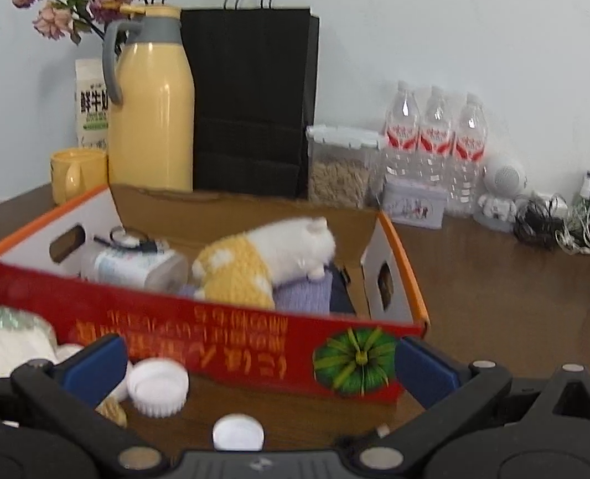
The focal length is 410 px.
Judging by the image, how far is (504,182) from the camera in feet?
2.16

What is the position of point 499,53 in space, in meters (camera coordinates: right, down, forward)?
(0.383, -0.339, 0.637)

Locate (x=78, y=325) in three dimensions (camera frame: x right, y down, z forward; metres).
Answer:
(-0.155, 0.062, 0.262)

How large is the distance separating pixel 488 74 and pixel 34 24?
820 millimetres

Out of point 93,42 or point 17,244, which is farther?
point 93,42

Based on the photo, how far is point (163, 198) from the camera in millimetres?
462

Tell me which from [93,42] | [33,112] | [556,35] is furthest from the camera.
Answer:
[33,112]

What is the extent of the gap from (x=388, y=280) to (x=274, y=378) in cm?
14.3

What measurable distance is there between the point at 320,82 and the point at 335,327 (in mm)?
596

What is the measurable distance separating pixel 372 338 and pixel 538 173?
2.123ft

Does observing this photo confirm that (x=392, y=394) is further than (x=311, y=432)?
Yes

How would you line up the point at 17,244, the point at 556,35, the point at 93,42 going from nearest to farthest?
the point at 17,244 → the point at 556,35 → the point at 93,42

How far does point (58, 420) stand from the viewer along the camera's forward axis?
0.199 ft

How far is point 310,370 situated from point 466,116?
0.59 metres

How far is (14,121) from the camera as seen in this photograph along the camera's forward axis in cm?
89.7

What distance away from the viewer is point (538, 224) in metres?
0.65

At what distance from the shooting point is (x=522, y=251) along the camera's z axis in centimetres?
59.7

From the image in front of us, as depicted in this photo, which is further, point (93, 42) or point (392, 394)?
point (93, 42)

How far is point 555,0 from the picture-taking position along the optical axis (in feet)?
1.86

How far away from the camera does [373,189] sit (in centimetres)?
68.1

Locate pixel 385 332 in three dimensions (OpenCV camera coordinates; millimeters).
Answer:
(56, 57, 245)

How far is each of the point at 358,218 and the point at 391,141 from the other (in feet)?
0.96

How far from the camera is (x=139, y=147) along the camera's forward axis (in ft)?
1.88
